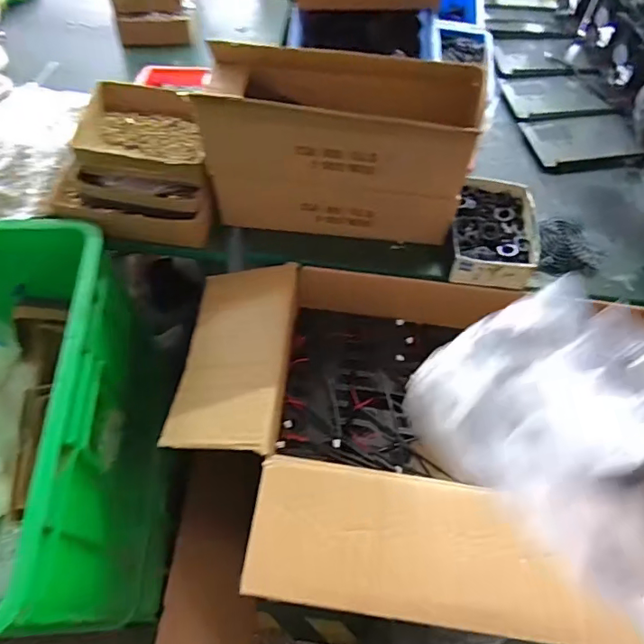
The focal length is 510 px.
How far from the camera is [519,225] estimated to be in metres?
0.719

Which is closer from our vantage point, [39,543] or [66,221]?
[39,543]

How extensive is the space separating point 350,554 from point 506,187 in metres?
0.544

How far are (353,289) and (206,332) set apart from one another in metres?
0.257

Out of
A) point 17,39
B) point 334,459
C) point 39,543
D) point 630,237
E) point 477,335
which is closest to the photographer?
point 477,335

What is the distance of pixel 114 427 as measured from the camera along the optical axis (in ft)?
2.419

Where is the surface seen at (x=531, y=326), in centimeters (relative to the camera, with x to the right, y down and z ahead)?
(17.2, 0.4, 41.9)

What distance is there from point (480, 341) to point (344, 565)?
285 mm

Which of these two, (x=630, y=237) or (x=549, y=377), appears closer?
(x=549, y=377)

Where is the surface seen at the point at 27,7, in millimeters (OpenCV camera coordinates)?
(-580, -619, 1003)

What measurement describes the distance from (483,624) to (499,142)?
2.356ft

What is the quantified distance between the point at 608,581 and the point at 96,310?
1.988 feet

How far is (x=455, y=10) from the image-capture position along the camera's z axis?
1.005m

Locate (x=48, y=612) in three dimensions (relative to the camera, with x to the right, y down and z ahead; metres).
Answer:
(-0.282, 0.300, 0.524)

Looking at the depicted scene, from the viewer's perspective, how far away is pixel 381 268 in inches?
29.60

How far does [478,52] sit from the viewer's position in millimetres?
850

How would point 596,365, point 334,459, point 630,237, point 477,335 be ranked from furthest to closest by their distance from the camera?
point 630,237 > point 334,459 > point 477,335 > point 596,365

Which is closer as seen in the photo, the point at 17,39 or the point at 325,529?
the point at 325,529

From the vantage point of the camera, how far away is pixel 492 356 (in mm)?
420

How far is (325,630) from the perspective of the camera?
109.7cm

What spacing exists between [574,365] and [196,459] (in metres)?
0.858

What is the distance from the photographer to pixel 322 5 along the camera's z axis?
73.3 cm

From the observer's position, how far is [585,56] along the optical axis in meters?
0.973
